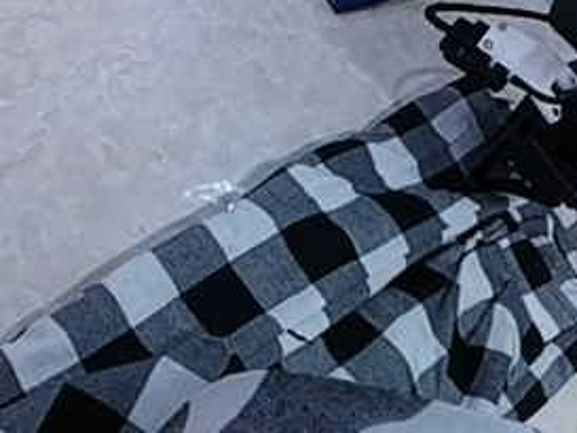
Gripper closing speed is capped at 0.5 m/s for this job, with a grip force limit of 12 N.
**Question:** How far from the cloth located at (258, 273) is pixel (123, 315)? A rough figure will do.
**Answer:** 83mm.

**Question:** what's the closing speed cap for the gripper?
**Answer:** The gripper closing speed is capped at 0.5 m/s.

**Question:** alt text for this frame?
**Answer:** Checked fabric on a pale surface

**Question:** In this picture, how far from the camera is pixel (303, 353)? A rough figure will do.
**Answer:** 427mm.

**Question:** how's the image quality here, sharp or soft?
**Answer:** It's a bit soft and low-res, but the main shapes are still easy to make out.

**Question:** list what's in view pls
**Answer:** A checked cloth or garment, a small shiny clear scrap, a pale mottled surface, a bit of something blue at the top edge, and black and silver hardware at the upper right.

